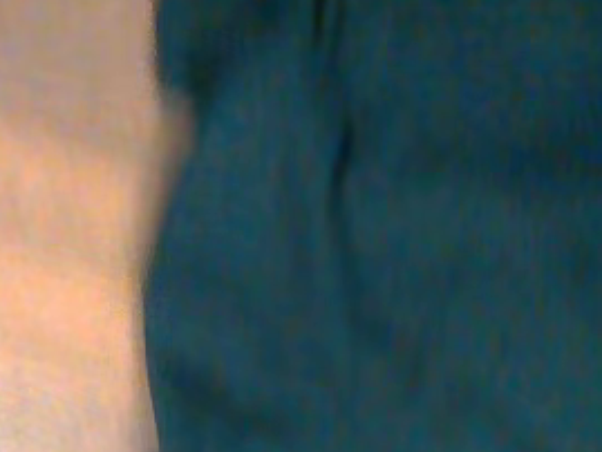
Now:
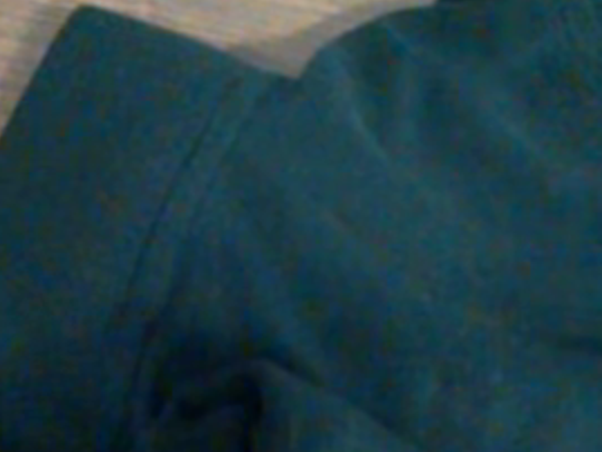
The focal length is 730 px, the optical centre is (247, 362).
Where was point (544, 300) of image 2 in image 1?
[597, 8]
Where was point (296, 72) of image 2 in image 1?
out of view
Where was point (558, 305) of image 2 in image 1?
out of view
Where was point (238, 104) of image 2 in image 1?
out of view
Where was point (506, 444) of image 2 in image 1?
[548, 85]
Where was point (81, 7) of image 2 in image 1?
out of view
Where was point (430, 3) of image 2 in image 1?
out of view
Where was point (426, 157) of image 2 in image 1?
out of view
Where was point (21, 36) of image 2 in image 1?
out of view
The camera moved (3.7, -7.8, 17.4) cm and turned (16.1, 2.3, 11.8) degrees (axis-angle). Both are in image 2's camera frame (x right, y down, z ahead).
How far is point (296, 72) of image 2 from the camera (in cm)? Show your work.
Match in image 1: out of view, so can't triangulate
Estimated depth ≈ 22.6 cm
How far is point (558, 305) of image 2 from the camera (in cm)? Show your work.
Match in image 1: out of view, so can't triangulate
Estimated depth ≈ 21.4 cm
